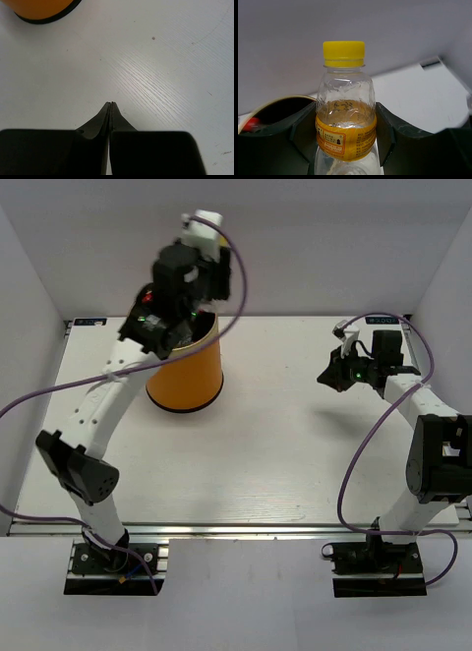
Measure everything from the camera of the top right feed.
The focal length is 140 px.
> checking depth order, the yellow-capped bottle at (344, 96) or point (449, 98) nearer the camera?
the yellow-capped bottle at (344, 96)
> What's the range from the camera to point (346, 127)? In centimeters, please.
10.2 centimeters
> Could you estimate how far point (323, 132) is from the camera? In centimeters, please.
10.5 centimeters
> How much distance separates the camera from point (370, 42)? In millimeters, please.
535 millimeters
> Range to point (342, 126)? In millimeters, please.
103 millimeters
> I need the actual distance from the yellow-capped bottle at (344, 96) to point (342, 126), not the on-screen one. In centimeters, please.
2.3 centimeters
